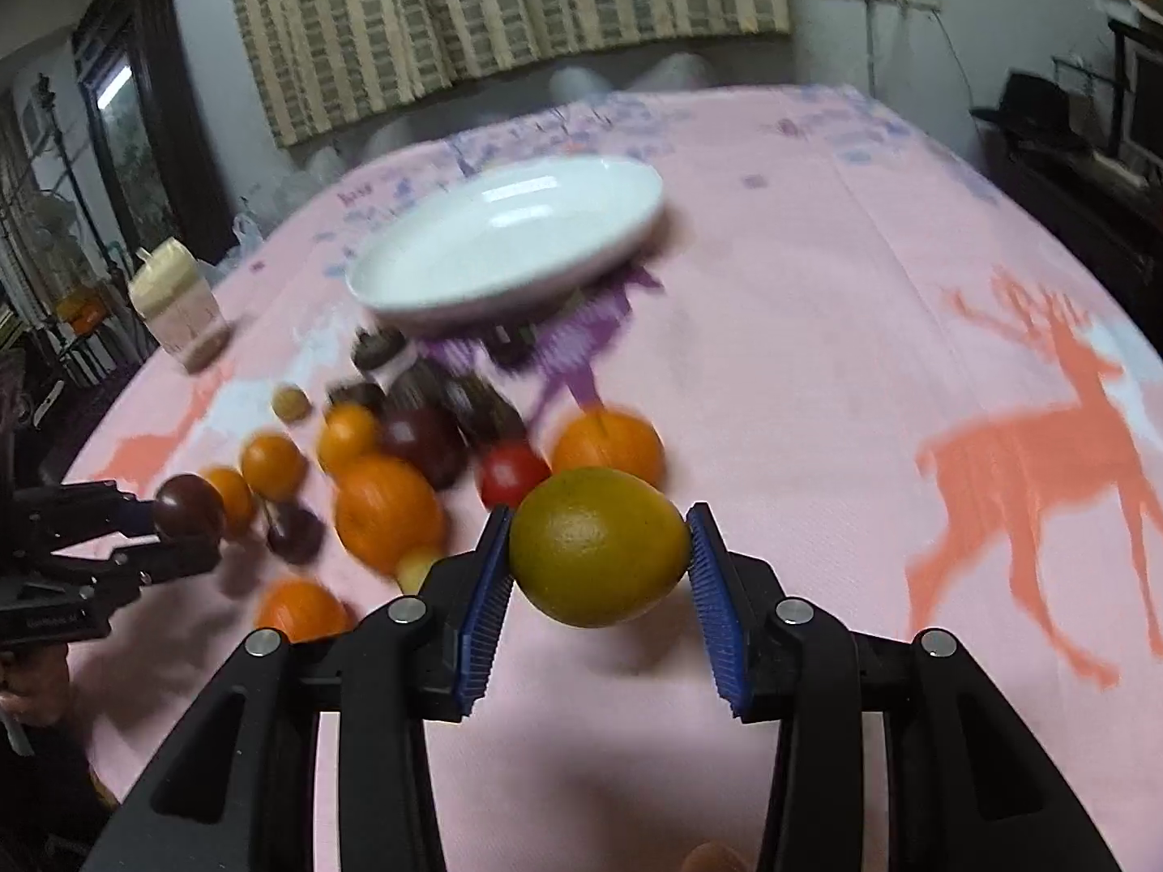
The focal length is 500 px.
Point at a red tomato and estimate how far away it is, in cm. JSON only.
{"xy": [511, 469], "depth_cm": 18.6}
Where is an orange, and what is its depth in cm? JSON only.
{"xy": [386, 506], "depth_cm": 16.4}
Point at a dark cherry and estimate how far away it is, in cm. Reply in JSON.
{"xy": [187, 506], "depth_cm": 15.3}
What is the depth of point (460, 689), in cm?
6.2
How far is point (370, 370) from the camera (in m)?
0.299
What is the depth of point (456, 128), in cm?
116.4
